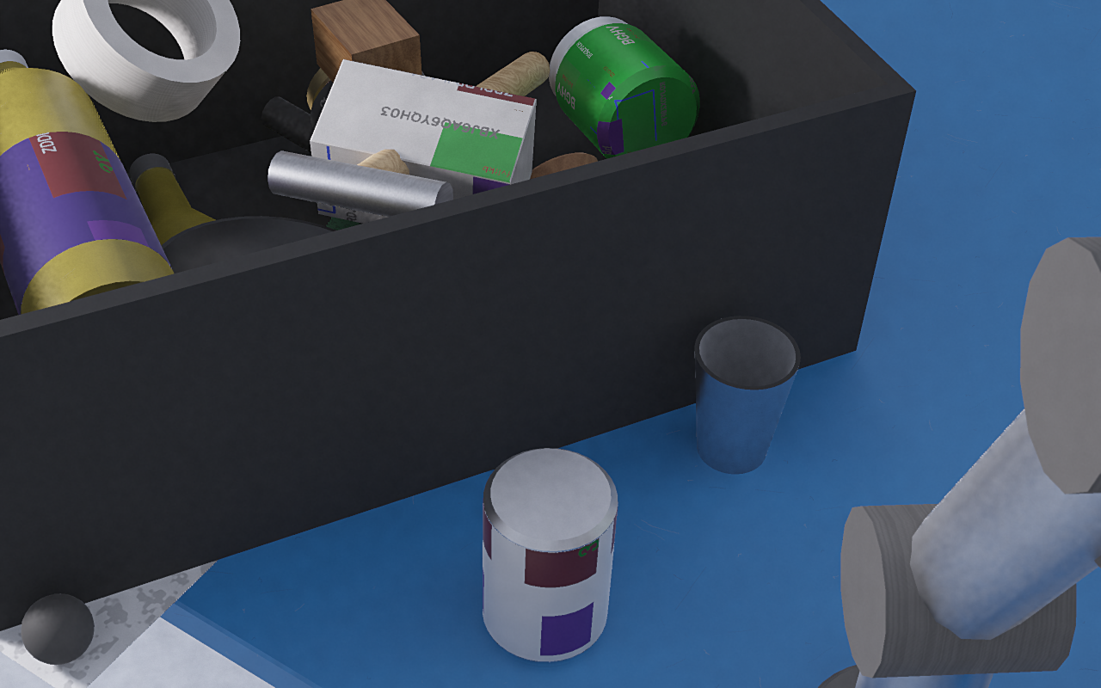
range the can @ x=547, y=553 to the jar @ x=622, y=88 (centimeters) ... 38.5
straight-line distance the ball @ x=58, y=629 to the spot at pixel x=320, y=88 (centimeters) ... 42.8
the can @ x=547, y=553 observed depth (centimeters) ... 85.4
